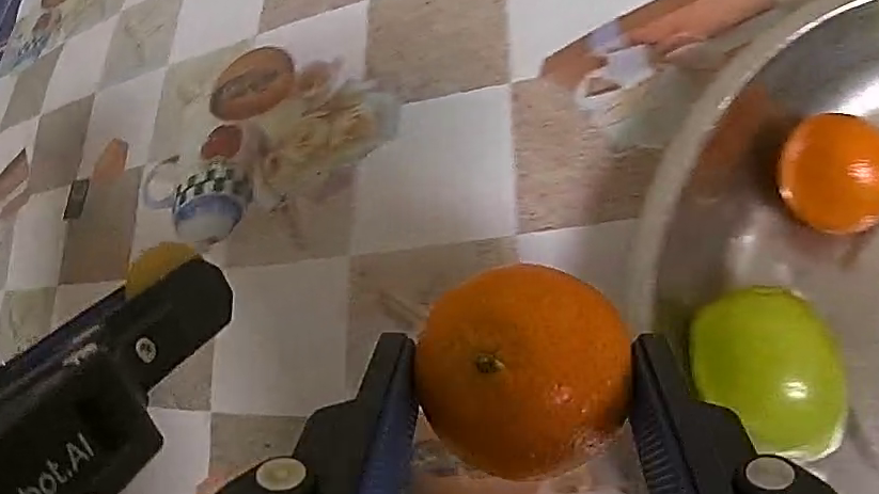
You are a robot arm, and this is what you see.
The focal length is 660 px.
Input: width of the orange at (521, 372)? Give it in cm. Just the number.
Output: 3.6
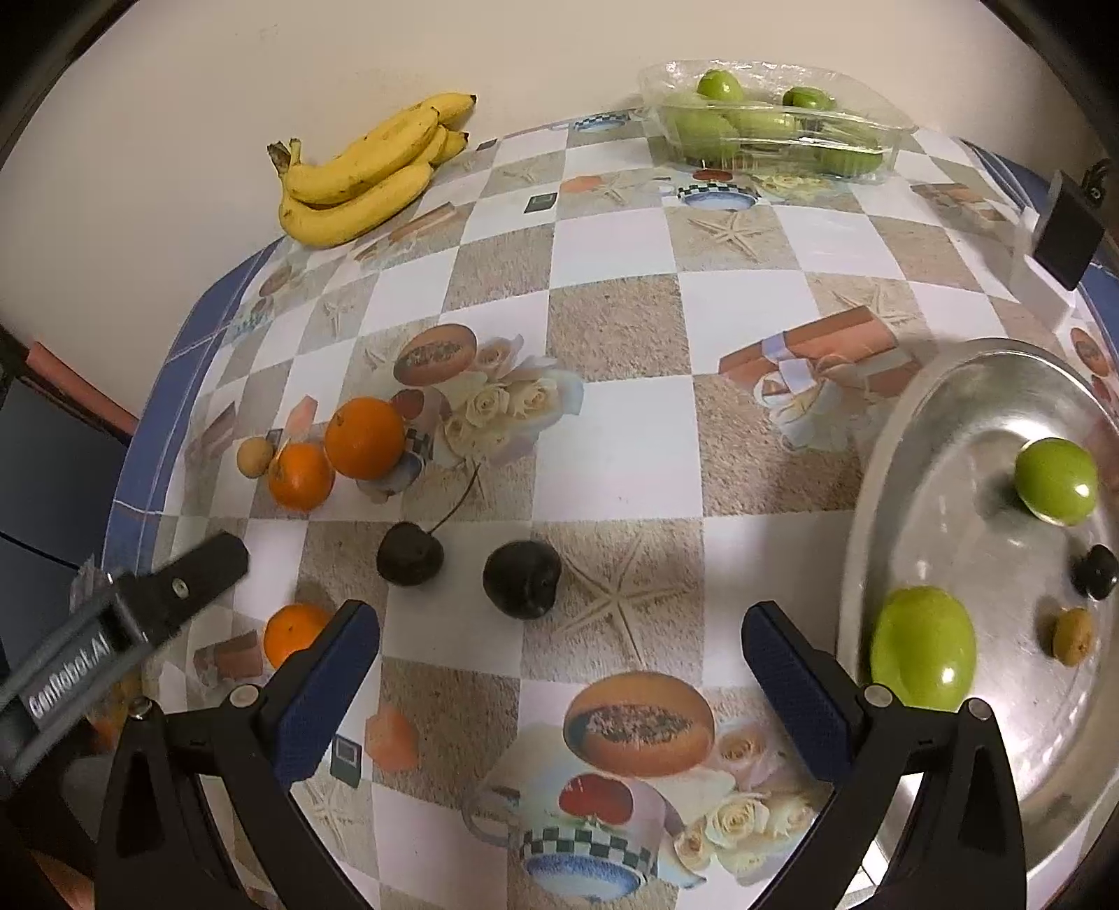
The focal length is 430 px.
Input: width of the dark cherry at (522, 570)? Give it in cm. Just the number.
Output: 2.6
